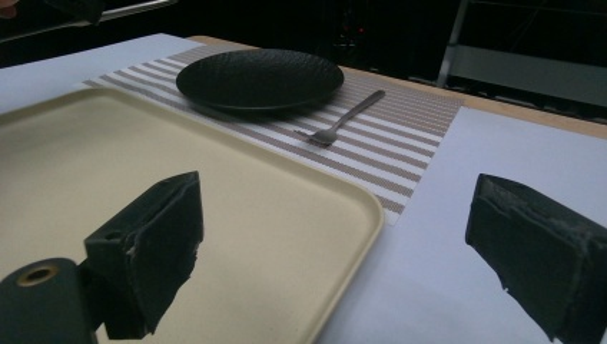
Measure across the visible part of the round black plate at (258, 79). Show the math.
Actual span: about 20.4 cm
Opposite edges: (176, 79), (342, 79)
Apparent span = 342 - 176 = 166 px
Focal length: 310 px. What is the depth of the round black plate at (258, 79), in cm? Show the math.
Depth = focal length * actual span / apparent span = 310 * 20.4 / 166 = 38.1 cm
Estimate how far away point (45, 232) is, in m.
0.21
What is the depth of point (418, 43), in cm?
158.1
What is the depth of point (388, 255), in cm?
20.3
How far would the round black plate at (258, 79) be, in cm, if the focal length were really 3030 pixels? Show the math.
Depth = focal length * actual span / apparent span = 3030 * 20.4 / 166 = 372.4 cm
